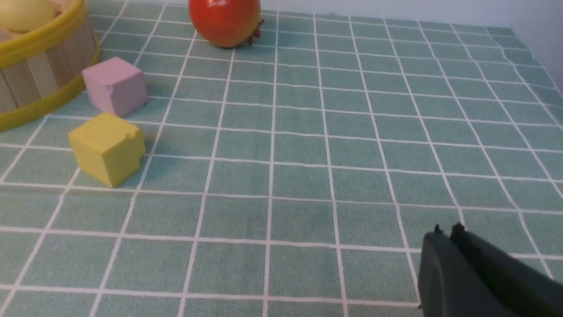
Would you say pixel column 292, row 53 or pixel column 115, row 256 is farther from the camera?
Pixel column 292, row 53 is farther.
Estimate the distance from the camera to pixel column 209, row 103. (Unit: centimetres)
Pixel column 209, row 103 sits about 37.5 centimetres away.
If you measured from the camera, would pixel column 336, row 171 or pixel column 475, row 45 be closer?
Pixel column 336, row 171 is closer to the camera.
How far off is pixel column 275, row 285 from whoever took this picture, in centimetres?
Around 24.4 centimetres.
Camera distance of pixel column 444, row 28, in centimetres?
It's about 54.6 centimetres away.
Please determine how far apart pixel column 115, row 256 and pixel column 292, row 53 are. (Unit: centimetres)
30.3 centimetres
Tell me the distance between pixel column 444, row 28 and pixel column 475, row 45. (Unit: centimetres)
approx 4.9 centimetres
